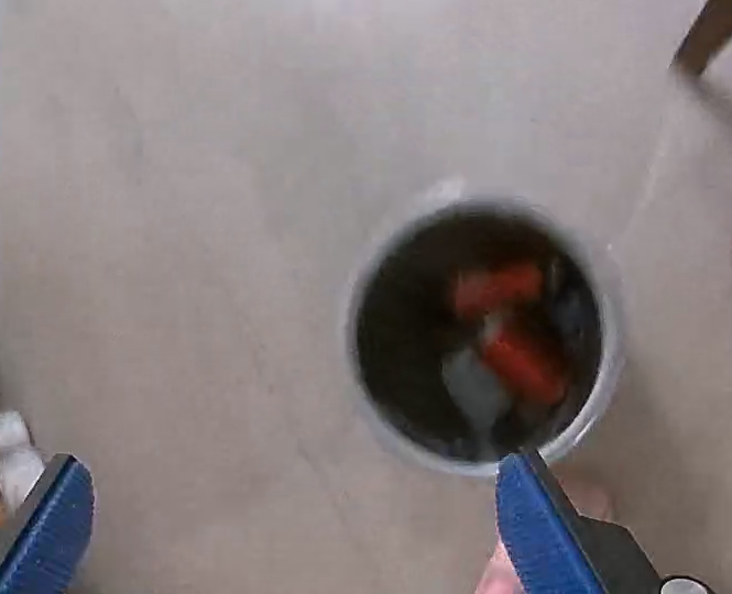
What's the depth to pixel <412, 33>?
The camera is 0.712 m from pixel <412, 33>.
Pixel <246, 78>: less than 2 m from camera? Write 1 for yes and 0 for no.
1
